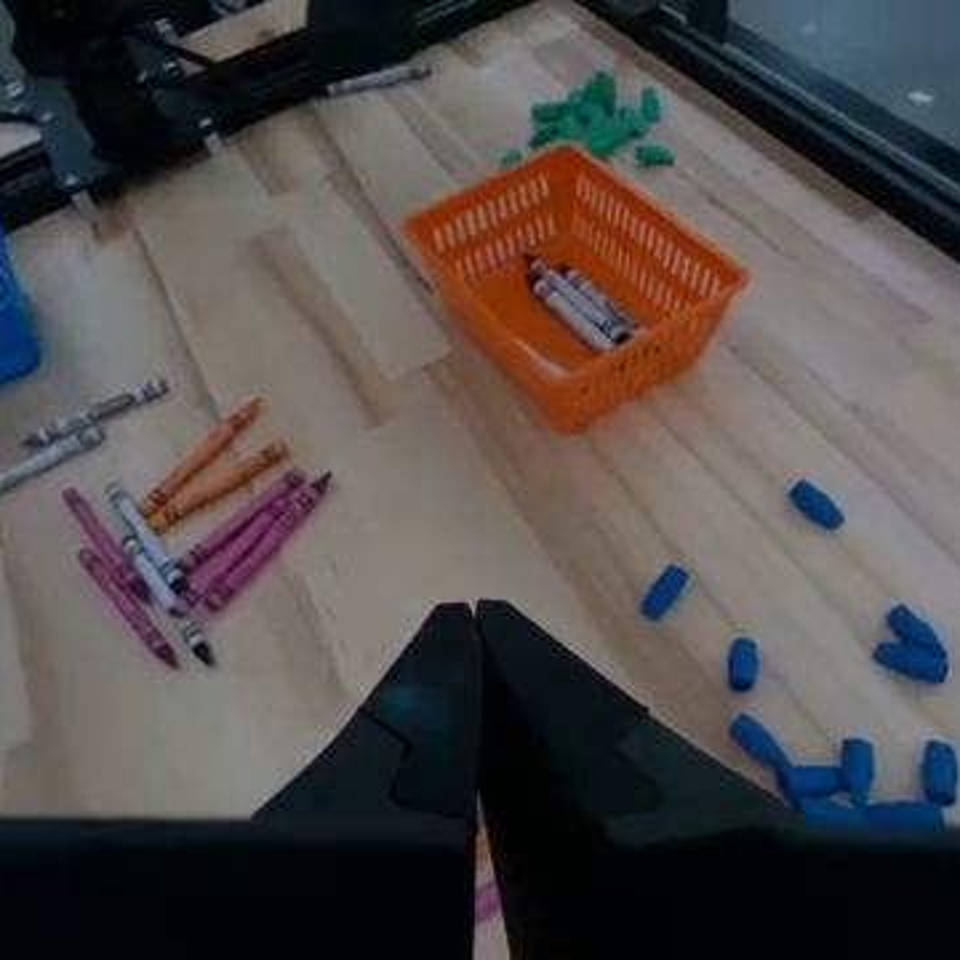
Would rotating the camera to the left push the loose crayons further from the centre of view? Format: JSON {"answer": "no"}
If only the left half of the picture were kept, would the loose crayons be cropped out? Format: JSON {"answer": "no"}
